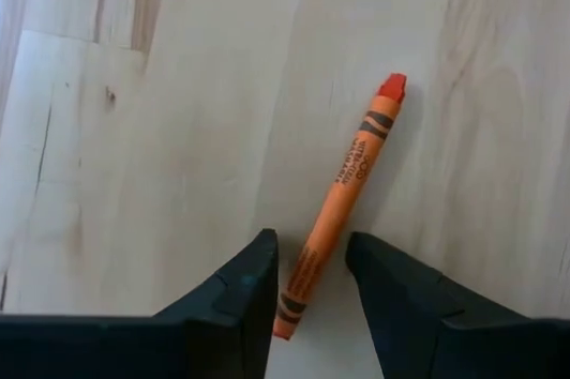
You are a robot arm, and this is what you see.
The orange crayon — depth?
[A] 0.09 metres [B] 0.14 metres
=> A
